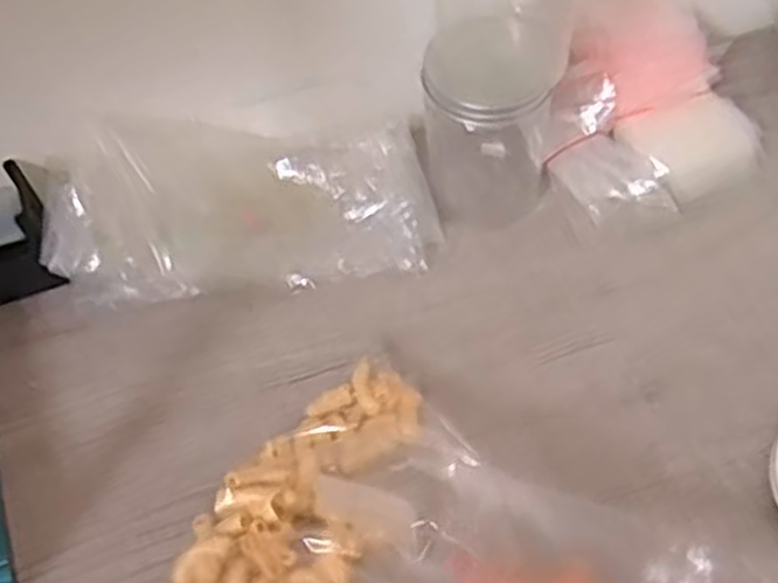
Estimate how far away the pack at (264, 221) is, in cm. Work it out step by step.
Edges: (46, 211), (435, 211)
True size ≈ 29.0 cm
Size in pixels = 435 − 46 = 389 px
Focal length ≈ 840 px
Distance = focal length × true size ÷ size in pixels = 840 × 29.0 ÷ 389 = 62.6 cm
